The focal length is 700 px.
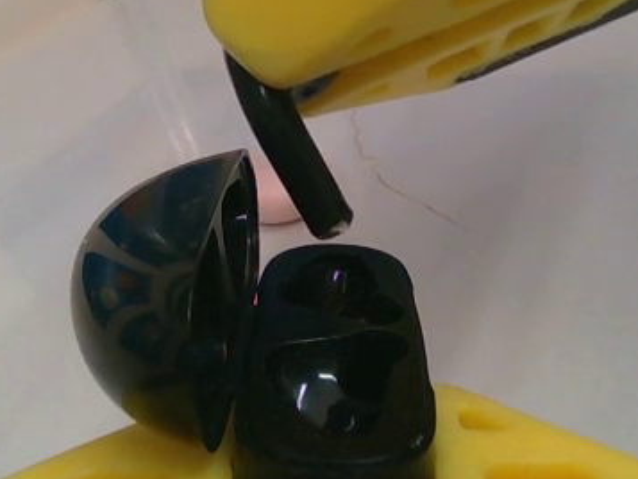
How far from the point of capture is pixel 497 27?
0.09 m

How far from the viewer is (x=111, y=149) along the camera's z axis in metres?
0.44

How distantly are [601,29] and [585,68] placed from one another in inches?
2.08

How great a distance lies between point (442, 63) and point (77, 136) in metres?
0.41

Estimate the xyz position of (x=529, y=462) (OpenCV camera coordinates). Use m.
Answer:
(0.020, 0.021, 0.070)

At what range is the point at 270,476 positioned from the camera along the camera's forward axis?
2.58 inches

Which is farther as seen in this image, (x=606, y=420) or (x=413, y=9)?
(x=606, y=420)

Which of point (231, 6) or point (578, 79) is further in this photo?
point (578, 79)

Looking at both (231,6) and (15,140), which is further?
(15,140)

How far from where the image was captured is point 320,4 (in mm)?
71

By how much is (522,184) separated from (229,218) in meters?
0.26

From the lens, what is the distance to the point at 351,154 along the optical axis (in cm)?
37.2

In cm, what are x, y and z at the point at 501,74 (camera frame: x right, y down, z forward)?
(10.7, -9.7, 40.4)

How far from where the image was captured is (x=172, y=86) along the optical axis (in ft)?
1.64

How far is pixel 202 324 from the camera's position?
0.220 feet

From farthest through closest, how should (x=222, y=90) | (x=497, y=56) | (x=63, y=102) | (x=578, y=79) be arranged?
(x=63, y=102)
(x=222, y=90)
(x=578, y=79)
(x=497, y=56)

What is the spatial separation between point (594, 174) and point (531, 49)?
0.713 ft

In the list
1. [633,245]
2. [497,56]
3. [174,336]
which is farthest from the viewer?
[633,245]

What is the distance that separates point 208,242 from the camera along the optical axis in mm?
73

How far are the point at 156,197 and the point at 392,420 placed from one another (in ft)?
0.12

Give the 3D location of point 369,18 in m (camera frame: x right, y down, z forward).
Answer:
(0.005, -0.022, 0.070)

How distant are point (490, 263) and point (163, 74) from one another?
33.2cm

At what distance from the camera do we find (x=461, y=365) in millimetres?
247
